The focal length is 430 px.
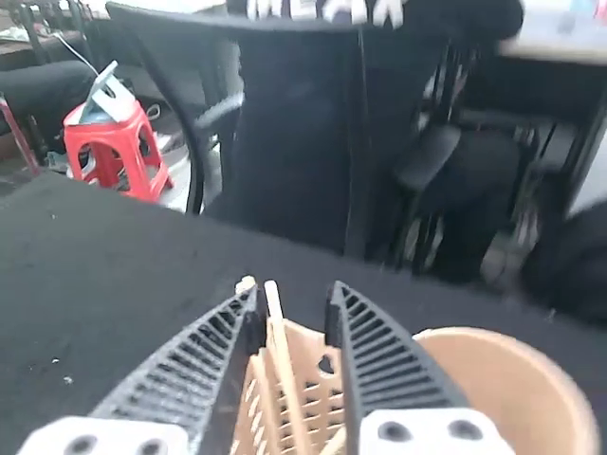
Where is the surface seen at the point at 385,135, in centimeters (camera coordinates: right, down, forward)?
(13.6, -13.5, 66.9)

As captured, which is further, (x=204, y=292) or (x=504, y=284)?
(x=504, y=284)

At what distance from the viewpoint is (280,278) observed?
1.461ft

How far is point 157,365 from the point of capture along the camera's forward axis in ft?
0.305

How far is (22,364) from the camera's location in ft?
1.258

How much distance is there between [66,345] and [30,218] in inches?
8.86

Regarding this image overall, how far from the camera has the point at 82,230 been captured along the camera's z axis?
51.9 cm

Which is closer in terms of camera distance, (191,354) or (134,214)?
(191,354)

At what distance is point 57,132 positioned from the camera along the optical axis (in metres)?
1.335

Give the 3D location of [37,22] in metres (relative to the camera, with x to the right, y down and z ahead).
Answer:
(-0.754, -0.577, 1.244)

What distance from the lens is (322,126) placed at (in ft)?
2.134

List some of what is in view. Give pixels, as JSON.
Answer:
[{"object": "paper cup", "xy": [493, 379]}]

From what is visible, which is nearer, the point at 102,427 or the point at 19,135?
the point at 102,427

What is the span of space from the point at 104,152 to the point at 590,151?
4.302 feet

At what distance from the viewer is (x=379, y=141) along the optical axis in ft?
2.212

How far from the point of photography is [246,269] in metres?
0.457

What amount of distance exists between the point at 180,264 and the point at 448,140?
1.771 ft

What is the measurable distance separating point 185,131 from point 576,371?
0.659 metres
